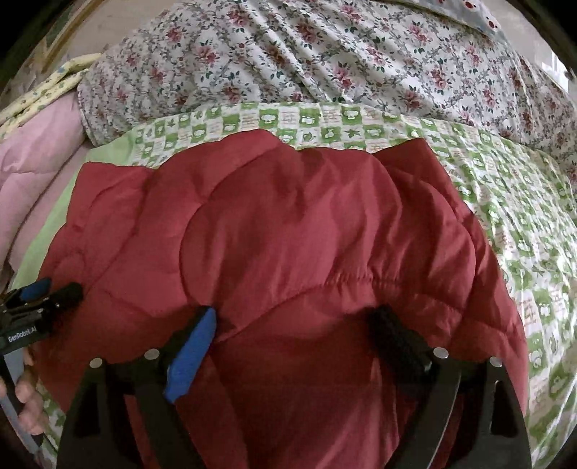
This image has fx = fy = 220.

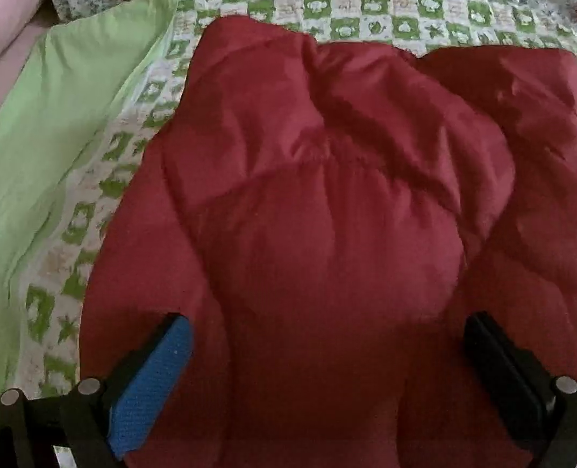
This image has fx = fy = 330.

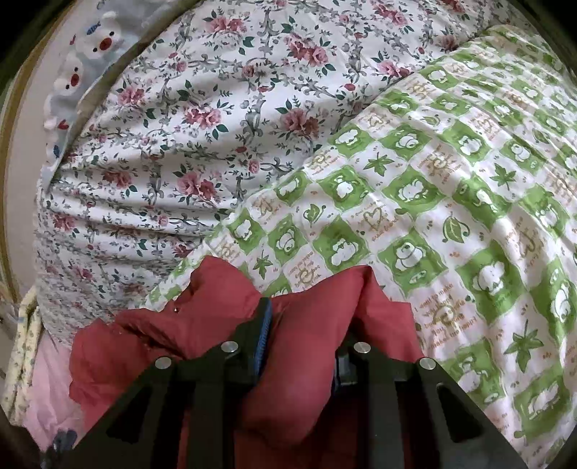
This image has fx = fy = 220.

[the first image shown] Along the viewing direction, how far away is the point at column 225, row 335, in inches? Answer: roughly 3.9 inches
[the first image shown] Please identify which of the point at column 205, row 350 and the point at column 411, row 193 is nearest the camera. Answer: the point at column 205, row 350
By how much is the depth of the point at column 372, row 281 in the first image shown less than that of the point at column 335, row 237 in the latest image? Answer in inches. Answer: 3.2 inches
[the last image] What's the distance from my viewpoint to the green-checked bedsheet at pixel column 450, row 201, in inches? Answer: roughly 5.3 inches
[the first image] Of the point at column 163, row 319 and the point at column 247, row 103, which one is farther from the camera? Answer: the point at column 247, row 103
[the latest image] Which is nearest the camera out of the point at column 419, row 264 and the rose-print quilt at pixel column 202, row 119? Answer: the point at column 419, row 264
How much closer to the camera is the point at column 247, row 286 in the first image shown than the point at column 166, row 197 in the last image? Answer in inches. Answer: 5.4 inches
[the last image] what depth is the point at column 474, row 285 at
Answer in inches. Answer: roughly 4.1 inches
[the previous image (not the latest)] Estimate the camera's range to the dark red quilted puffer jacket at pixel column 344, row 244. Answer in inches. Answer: roughly 4.9 inches
